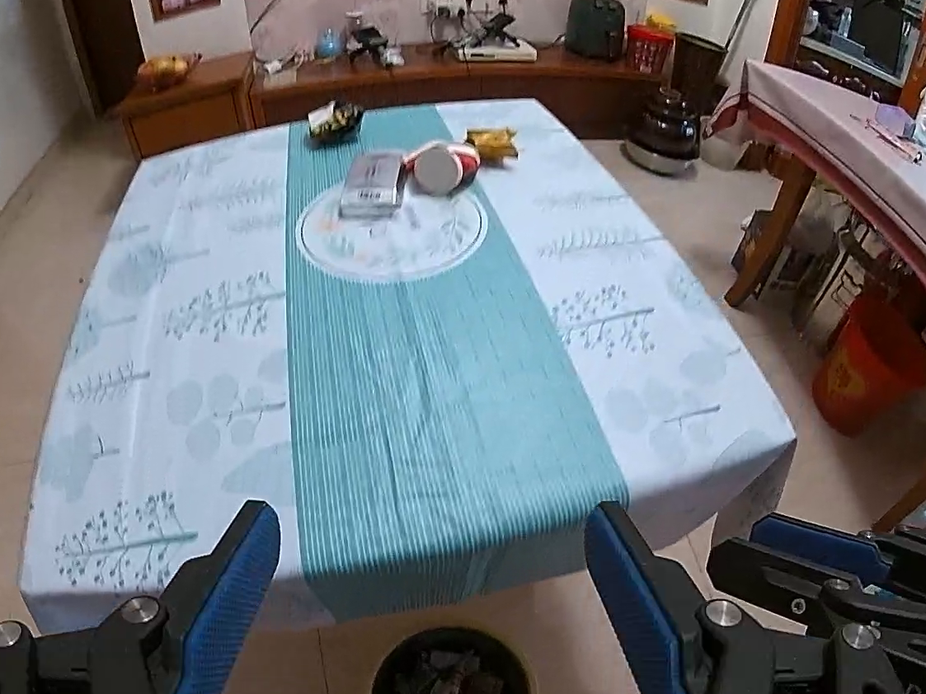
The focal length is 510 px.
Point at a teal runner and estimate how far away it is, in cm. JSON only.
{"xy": [448, 447], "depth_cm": 36.0}
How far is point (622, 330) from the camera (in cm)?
42.7
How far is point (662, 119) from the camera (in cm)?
173.8
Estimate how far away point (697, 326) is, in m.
0.429
